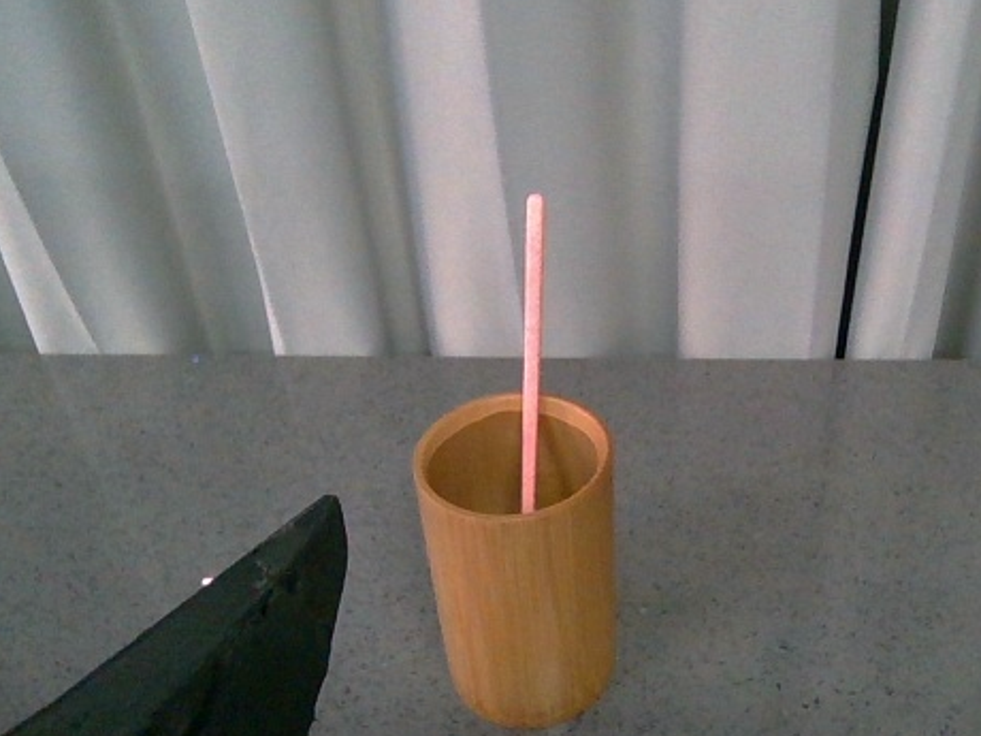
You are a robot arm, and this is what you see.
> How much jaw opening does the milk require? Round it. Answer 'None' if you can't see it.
None
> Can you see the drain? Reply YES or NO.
NO
